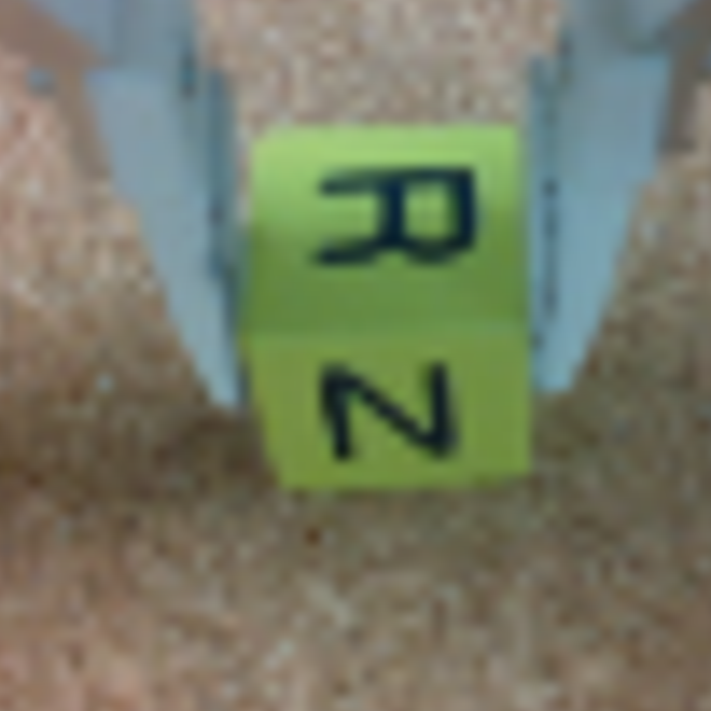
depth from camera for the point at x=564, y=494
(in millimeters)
It's about 191 millimeters away.
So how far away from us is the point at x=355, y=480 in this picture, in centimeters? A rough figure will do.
Maybe 19 centimeters.
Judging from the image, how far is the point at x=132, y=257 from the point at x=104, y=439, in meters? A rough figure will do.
roughly 0.03 meters
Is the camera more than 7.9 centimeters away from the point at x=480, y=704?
yes
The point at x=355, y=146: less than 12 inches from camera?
yes
